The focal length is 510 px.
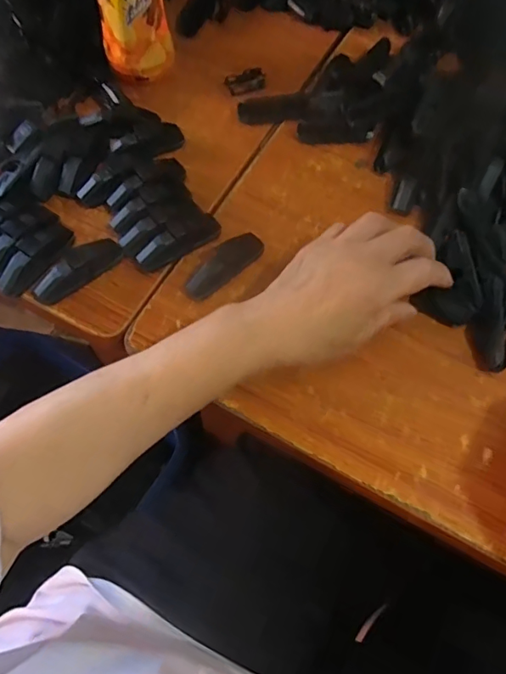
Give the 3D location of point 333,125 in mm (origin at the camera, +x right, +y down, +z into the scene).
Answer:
(75, -199, 477)

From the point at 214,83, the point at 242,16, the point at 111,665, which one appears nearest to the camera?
the point at 111,665

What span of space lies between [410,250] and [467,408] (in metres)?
0.12

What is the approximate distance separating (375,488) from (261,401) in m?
0.10

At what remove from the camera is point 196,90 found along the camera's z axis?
0.52 m

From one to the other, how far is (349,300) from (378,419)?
94 millimetres

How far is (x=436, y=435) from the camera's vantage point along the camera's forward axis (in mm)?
370

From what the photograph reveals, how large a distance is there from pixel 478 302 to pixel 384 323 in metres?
0.09

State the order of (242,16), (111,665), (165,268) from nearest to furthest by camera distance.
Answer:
(111,665), (165,268), (242,16)

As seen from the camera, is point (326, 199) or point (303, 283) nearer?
point (303, 283)

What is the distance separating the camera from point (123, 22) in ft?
1.51

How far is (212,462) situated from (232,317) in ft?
0.58

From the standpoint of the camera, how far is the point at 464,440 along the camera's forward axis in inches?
14.46

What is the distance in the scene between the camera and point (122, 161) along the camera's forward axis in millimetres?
441

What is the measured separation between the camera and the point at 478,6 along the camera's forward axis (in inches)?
21.28

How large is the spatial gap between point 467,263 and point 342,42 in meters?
0.31

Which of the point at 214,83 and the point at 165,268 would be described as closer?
the point at 165,268

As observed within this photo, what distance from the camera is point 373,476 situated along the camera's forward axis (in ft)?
1.16

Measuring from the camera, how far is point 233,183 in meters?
0.46

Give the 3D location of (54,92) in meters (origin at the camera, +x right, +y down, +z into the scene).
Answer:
(-0.197, -0.243, 0.505)

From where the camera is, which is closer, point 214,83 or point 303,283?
point 303,283

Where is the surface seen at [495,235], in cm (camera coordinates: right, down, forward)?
(20.3, -8.5, 42.7)

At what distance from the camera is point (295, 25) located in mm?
567
